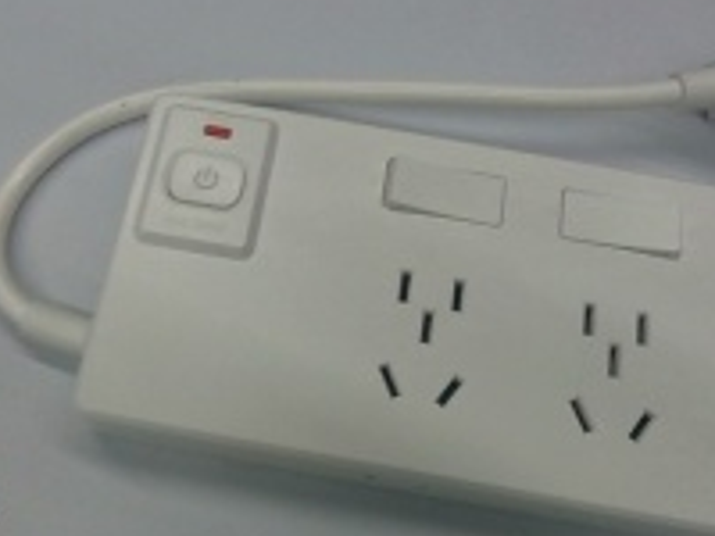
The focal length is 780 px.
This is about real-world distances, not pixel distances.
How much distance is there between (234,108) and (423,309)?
7.1 cm

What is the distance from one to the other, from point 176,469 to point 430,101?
11.9 centimetres

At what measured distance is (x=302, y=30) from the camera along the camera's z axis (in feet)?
0.791

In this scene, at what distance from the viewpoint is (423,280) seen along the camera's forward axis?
0.187 metres

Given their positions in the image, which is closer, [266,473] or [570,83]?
[266,473]

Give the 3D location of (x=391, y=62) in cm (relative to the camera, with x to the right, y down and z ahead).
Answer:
(1.0, -6.2, 24.0)

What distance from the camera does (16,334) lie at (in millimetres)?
196

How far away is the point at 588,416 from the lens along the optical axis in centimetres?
18.0

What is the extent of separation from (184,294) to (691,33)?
0.594 ft

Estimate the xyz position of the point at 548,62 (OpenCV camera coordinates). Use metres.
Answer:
(0.057, -0.062, 0.246)

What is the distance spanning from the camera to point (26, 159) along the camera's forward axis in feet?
0.686

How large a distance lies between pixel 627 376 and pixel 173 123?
0.125 m

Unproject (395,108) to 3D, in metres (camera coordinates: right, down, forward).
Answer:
(0.010, -0.046, 0.230)

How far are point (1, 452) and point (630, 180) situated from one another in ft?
0.565

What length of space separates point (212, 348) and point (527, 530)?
0.090m

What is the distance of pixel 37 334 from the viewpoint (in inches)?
7.37

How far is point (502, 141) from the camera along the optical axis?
0.233 metres

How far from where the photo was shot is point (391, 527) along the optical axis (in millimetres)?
189

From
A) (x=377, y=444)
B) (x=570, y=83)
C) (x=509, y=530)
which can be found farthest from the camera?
(x=570, y=83)

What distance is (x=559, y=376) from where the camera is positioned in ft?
0.600

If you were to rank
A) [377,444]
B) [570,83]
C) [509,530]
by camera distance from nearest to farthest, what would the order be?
[377,444] → [509,530] → [570,83]

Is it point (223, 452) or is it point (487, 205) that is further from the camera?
point (487, 205)
